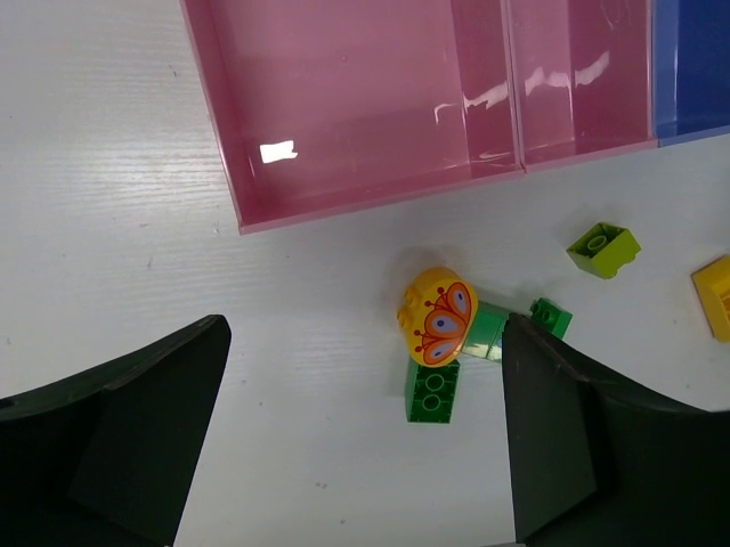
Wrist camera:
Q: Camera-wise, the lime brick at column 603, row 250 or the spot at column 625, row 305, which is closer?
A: lime brick at column 603, row 250
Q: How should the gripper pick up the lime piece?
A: Grip it gently by opposite sides
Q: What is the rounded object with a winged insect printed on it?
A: A toy building brick
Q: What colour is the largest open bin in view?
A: Pink
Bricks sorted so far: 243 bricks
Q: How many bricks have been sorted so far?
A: 243 bricks
